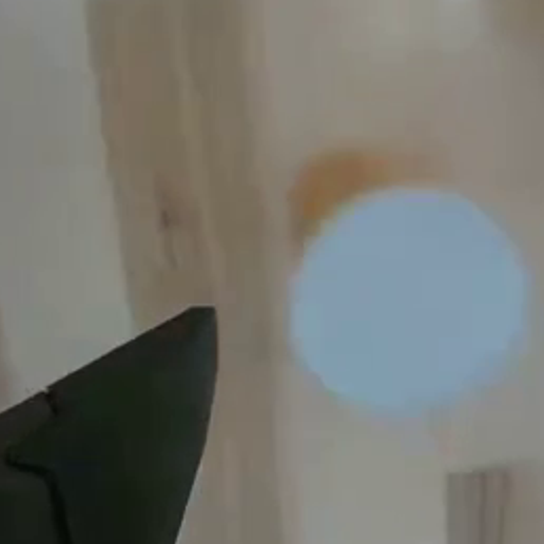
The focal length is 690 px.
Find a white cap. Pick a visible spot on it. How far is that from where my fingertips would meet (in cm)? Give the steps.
Where the fingertips would meet: pixel (407, 331), depth ≈ 10.9 cm
White cap: pixel (410, 283), depth ≈ 12.8 cm
Ahead = object depth − fingertip depth = 12.8 − 10.9 = 1.9 cm
Right of the fingertips ≈ 0.2 cm
Down from the fingertips ≈ -0.6 cm
Straight-line distance = √(ahead² + right² + down²) = √(1.9² + 0.2² + (-0.6)²) = 2.0 cm
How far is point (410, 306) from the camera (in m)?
0.129
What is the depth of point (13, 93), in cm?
17.4
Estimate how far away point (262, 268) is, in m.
0.194
